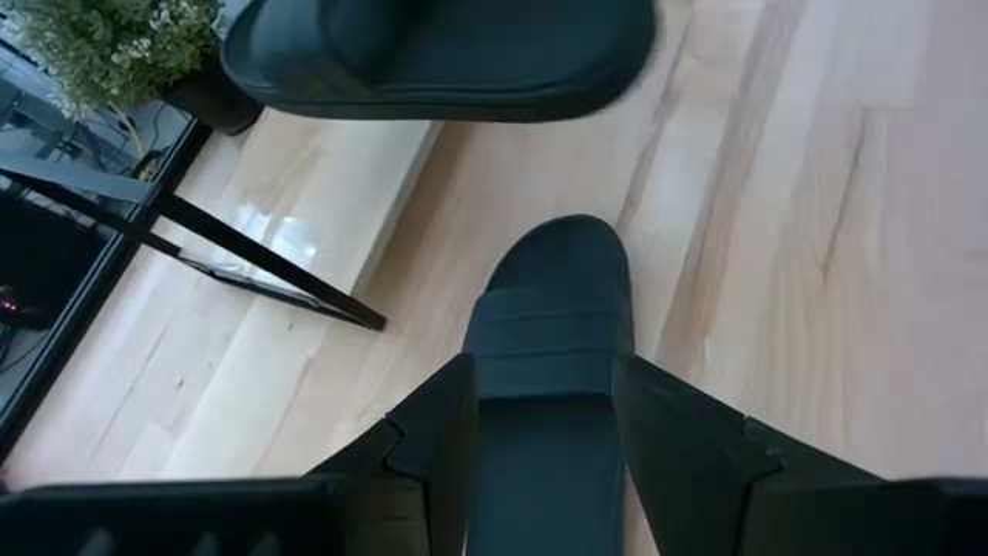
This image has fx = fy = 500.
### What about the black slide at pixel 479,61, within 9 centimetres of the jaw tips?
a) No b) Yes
a) No

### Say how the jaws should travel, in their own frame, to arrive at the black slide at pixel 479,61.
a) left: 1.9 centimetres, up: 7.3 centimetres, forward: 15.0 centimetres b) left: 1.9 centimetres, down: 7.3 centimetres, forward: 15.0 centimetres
a) left: 1.9 centimetres, up: 7.3 centimetres, forward: 15.0 centimetres

